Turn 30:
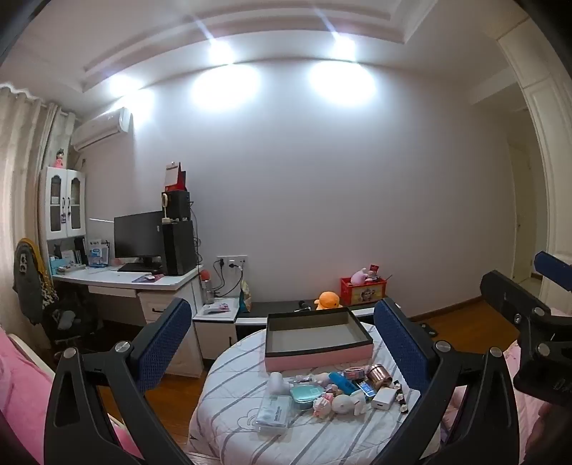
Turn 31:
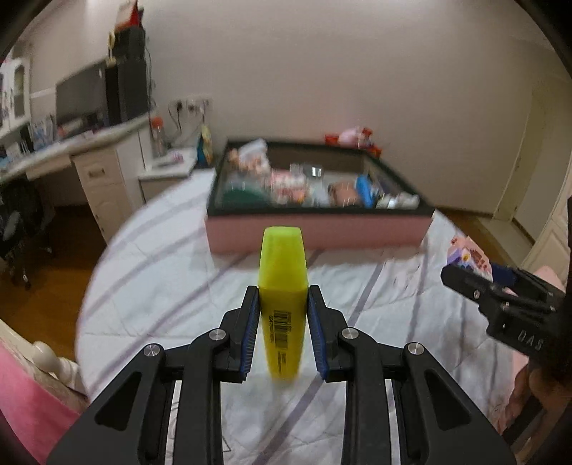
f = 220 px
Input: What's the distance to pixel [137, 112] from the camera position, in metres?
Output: About 0.892 m from the camera.
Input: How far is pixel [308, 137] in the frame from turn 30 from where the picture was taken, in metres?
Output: Looks like 1.627 m.
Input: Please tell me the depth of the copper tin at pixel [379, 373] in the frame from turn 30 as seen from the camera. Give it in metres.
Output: Maybe 0.373 m.
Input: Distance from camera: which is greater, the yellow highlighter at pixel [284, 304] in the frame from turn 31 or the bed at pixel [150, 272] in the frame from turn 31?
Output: Farther: the bed
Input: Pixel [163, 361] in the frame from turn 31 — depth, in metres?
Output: Pixel [163, 361] in the frame from turn 31 sits about 0.062 m away.
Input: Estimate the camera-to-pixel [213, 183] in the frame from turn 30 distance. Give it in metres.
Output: Looks like 1.649 m.
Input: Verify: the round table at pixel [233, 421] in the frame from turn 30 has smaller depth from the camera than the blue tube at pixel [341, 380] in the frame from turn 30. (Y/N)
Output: Y
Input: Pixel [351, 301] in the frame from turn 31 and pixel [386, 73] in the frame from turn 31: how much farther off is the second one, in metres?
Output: Something like 0.854 m.
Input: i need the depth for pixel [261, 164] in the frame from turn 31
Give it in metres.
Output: Estimated at 0.317 m.
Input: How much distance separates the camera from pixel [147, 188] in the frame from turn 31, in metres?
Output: It's 1.010 m away.
